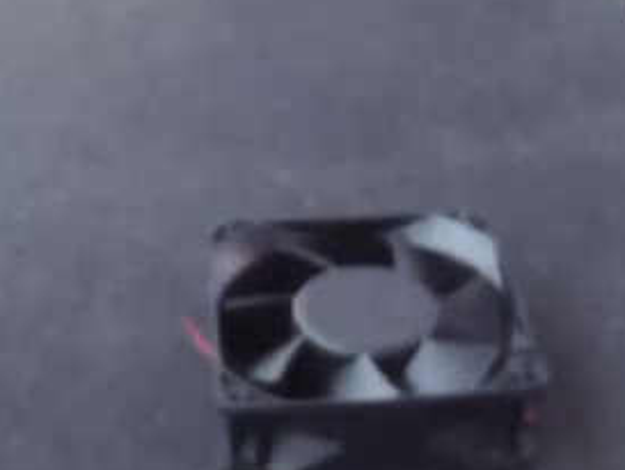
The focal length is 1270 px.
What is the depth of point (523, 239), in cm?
45.6
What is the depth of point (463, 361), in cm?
35.5
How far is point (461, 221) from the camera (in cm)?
40.8
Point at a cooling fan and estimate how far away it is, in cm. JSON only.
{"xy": [376, 342], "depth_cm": 36.0}
